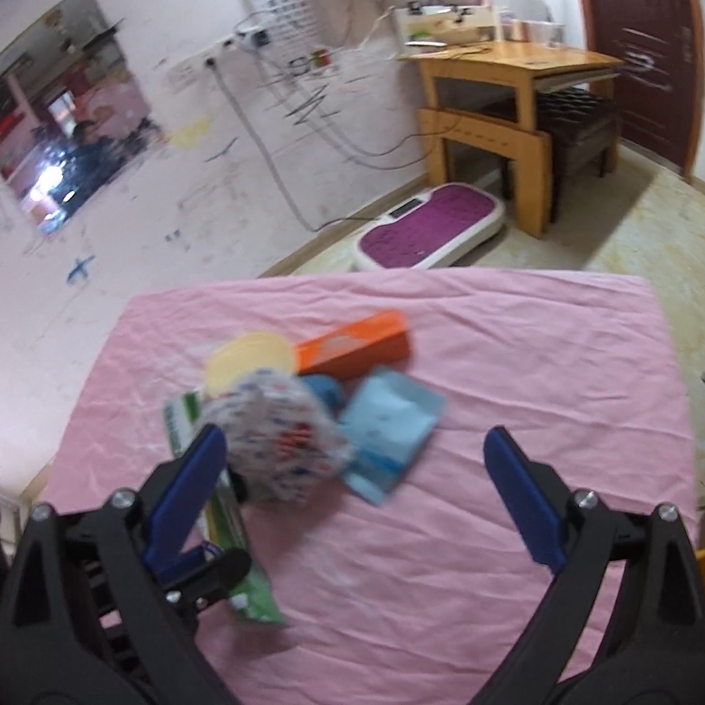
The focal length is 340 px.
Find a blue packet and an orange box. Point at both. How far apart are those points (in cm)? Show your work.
Blue packet: pixel (387, 429), depth ≈ 18.2 cm
Orange box: pixel (354, 345), depth ≈ 20.6 cm
Offset in the image plane ≈ 5.0 cm
Depth offset = 20.6 − 18.2 = 2.4 cm
Distance = √(offset in the image plane² + depth offset²) = √(5.0² + 2.4²) = 5.5 cm
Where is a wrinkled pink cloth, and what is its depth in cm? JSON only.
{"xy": [539, 353], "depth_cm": 19.0}
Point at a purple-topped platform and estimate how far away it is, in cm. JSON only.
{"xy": [430, 228], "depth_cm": 122.8}
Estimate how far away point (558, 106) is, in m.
0.990
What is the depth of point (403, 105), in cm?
122.6
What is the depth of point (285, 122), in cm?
104.5
